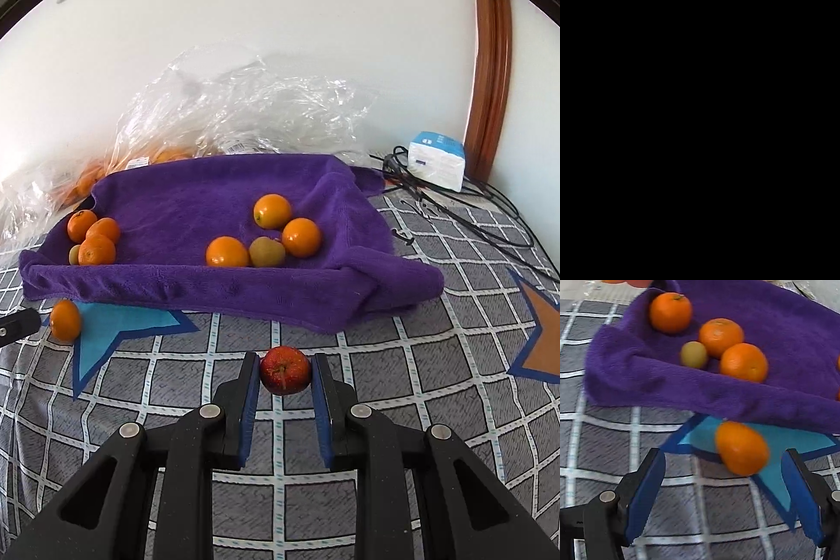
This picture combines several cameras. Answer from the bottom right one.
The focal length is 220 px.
The camera is separated from the loose orange at [741, 448] by 13.7 centimeters.
From the image, the width of the loose orange at [741, 448] is estimated at 4.1 centimeters.
